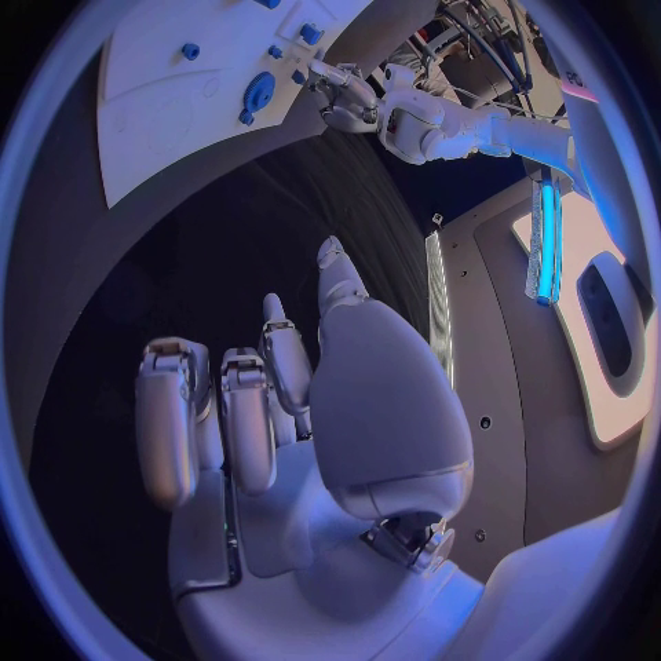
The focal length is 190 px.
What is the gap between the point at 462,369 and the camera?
1.293 meters

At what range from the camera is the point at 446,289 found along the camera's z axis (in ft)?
6.174

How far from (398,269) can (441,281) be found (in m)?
0.973

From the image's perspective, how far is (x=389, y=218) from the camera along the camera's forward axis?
1.649 m

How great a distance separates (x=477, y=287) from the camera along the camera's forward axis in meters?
1.538

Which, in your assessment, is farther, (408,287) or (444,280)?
(444,280)

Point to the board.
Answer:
[165, 83]

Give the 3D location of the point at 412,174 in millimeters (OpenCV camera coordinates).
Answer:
(1323, -1903, 2248)

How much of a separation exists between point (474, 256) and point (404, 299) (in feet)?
4.365

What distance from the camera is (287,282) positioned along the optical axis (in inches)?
25.09

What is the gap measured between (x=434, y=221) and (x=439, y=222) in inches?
3.88

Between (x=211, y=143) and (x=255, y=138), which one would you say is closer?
(x=211, y=143)

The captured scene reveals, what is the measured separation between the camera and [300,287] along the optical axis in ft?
2.221

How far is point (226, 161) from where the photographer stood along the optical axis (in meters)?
0.282

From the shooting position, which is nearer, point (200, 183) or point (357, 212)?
point (200, 183)

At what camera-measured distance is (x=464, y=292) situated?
164.6 cm

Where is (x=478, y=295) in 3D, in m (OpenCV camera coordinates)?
(1.554, -0.286, 1.487)

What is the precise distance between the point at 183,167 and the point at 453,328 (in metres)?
2.020
